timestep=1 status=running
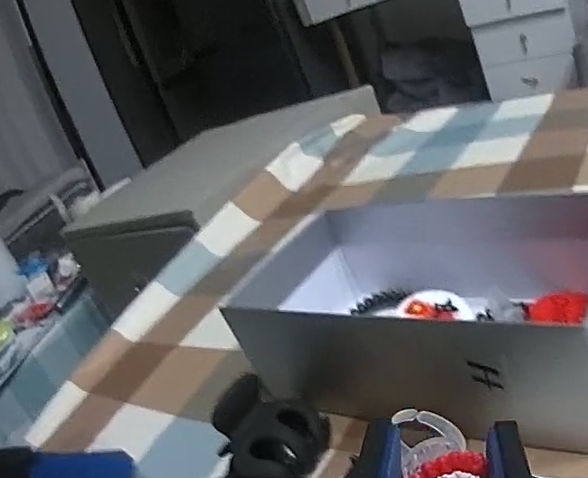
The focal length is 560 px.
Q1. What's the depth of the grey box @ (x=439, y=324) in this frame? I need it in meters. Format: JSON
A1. {"value_m": 0.19}

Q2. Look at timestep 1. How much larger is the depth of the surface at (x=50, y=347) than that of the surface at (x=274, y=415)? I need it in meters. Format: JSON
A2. {"value_m": 0.65}

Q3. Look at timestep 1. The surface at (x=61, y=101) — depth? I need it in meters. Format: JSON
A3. {"value_m": 3.09}

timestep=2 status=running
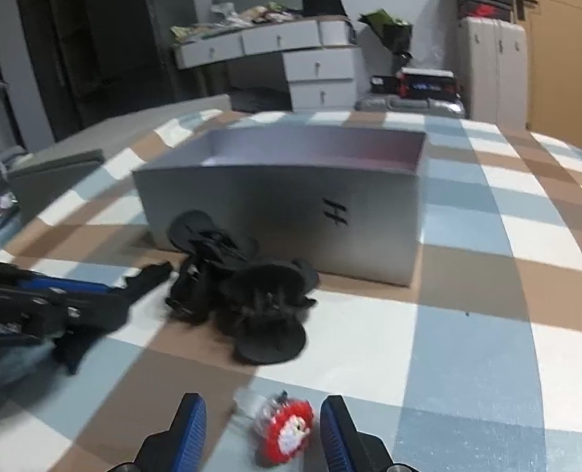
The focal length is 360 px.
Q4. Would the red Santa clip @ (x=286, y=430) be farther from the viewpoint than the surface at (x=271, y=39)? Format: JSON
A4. {"value": false}

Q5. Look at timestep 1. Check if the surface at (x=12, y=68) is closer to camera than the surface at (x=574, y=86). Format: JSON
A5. {"value": false}

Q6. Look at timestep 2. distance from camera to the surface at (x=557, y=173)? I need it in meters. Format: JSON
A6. {"value_m": 0.34}

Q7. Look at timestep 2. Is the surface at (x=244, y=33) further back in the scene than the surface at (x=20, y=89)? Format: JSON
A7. {"value": false}

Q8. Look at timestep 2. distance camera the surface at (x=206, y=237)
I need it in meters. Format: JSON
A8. {"value_m": 0.17}

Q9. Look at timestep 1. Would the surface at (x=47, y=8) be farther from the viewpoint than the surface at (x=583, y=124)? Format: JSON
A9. {"value": true}

